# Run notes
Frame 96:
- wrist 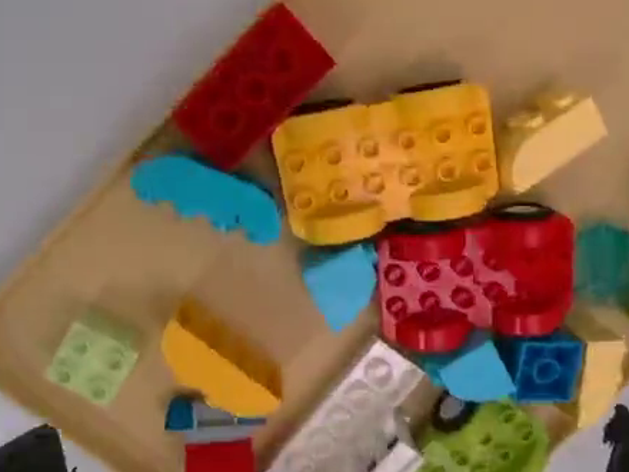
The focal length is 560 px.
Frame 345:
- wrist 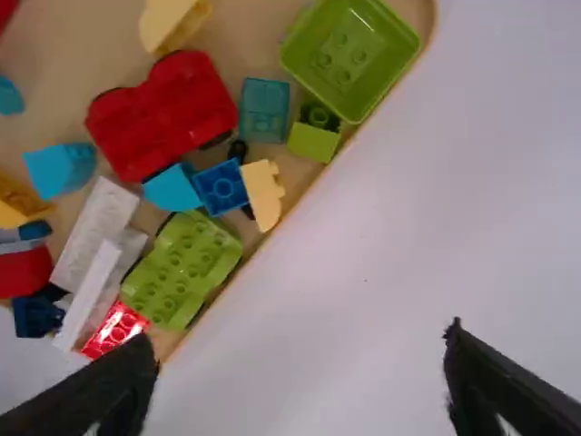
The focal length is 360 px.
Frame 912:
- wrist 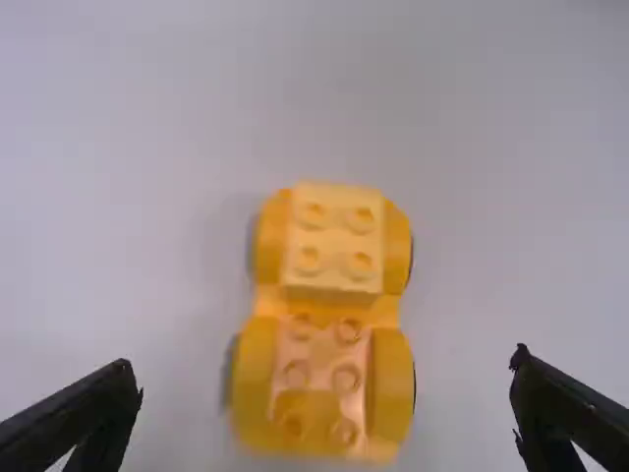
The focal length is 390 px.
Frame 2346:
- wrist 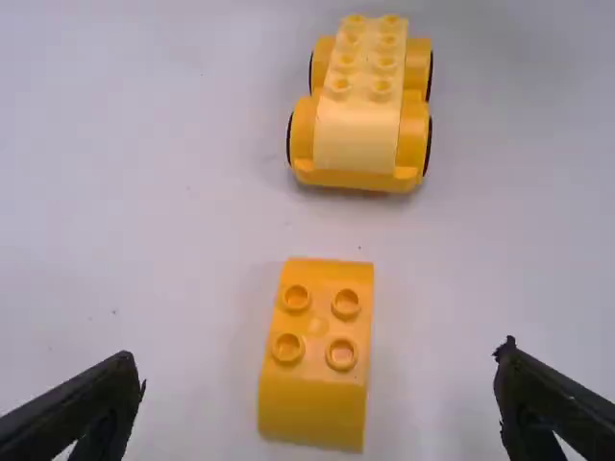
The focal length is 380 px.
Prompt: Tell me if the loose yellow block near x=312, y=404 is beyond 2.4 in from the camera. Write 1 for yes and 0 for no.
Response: 1

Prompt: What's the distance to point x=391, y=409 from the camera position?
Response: about 4.8 in

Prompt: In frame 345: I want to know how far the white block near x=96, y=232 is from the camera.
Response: about 10.3 in

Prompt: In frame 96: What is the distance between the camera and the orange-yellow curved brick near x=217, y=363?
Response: about 9.7 in

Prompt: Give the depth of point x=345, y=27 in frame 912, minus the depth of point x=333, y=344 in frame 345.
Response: -3.0 in

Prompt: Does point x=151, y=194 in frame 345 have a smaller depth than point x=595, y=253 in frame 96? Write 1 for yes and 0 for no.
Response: 1

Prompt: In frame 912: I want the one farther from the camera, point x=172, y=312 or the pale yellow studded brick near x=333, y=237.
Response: point x=172, y=312

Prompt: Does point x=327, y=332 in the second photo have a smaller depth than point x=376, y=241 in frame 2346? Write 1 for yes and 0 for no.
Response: 0

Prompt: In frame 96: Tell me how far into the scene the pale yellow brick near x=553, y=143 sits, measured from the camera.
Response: about 9.4 in

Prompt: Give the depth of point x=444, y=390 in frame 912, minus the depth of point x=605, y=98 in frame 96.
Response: -4.7 in

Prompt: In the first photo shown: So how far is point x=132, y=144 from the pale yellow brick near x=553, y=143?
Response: about 7.3 in

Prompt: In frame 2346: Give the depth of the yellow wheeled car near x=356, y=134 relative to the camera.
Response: about 5.6 in

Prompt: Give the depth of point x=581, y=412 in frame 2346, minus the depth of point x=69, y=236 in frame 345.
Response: -7.8 in

